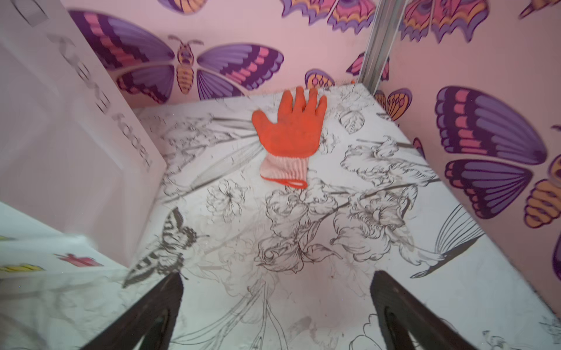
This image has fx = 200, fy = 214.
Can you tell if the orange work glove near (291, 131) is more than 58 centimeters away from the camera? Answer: no
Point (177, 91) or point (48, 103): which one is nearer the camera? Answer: point (48, 103)
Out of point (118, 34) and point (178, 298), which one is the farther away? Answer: point (118, 34)
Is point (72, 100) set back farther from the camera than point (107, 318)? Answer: no
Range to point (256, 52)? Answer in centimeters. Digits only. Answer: 40.0
